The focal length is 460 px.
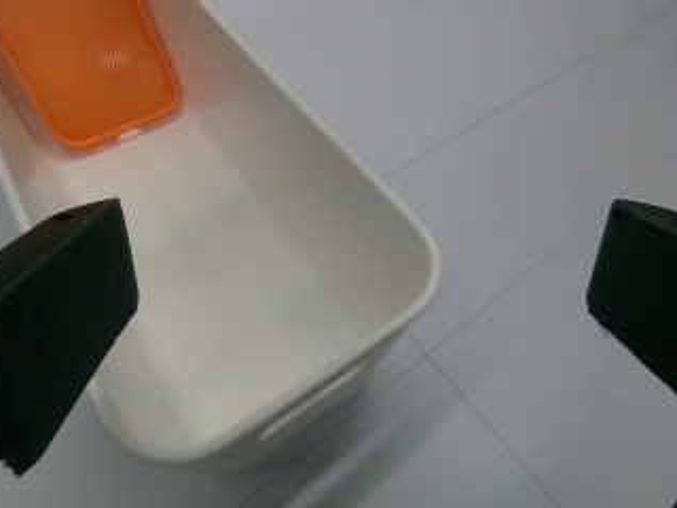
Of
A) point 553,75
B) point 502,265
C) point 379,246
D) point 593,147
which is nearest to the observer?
point 379,246

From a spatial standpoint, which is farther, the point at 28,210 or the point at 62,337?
the point at 28,210

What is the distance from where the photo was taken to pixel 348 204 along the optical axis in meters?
0.166

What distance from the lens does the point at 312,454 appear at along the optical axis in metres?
0.189

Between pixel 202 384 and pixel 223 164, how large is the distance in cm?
12.4

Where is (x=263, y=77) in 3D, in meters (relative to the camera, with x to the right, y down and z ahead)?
(-0.028, -0.066, 0.171)

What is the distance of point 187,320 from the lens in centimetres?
21.3

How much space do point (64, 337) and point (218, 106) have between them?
0.186 meters

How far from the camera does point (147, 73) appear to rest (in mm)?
263

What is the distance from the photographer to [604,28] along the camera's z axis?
0.361 metres

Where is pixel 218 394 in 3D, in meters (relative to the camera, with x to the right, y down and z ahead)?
(-0.052, 0.061, 0.197)

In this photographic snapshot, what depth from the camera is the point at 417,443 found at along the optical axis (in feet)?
0.638

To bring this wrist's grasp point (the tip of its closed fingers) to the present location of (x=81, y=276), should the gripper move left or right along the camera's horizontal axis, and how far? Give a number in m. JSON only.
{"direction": "left", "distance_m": 0.045}

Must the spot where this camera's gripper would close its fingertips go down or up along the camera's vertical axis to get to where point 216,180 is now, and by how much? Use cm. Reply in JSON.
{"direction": "up", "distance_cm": 3.6}

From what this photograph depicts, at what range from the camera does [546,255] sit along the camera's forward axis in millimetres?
249

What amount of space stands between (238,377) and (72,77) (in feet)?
0.609

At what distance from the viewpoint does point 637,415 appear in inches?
8.18

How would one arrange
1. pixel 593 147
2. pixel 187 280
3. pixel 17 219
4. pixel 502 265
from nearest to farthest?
pixel 17 219 < pixel 187 280 < pixel 502 265 < pixel 593 147

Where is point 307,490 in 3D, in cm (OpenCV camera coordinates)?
(-1.2, 9.4, 18.2)

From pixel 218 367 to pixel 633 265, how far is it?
170mm

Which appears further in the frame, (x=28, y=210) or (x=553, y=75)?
(x=553, y=75)

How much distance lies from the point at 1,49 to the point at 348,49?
0.676ft

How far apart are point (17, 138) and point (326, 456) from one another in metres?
0.205

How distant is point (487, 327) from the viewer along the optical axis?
225 mm

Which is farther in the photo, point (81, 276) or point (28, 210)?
point (28, 210)

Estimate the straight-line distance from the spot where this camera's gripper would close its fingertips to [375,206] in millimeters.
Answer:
44

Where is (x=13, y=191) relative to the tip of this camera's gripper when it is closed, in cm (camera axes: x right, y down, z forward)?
(-9.5, -1.3, 2.0)
